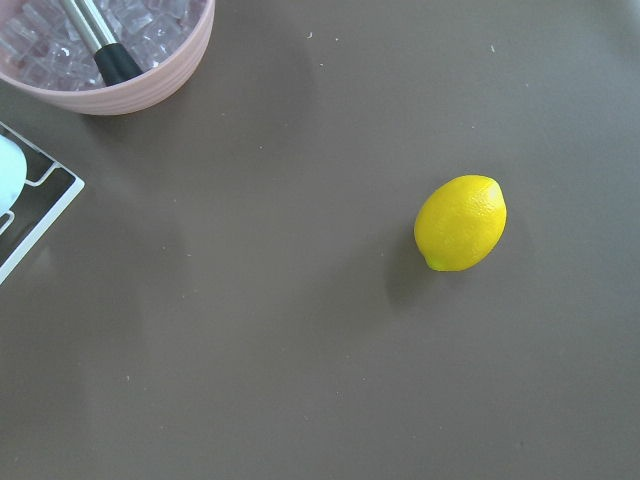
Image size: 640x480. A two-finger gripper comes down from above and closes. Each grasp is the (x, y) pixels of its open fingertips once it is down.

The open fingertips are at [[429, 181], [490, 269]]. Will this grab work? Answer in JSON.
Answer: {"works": true}

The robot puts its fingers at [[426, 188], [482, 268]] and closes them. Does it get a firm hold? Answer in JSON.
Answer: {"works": true}

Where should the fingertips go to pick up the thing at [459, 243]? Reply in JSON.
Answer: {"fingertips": [[425, 184], [493, 266]]}

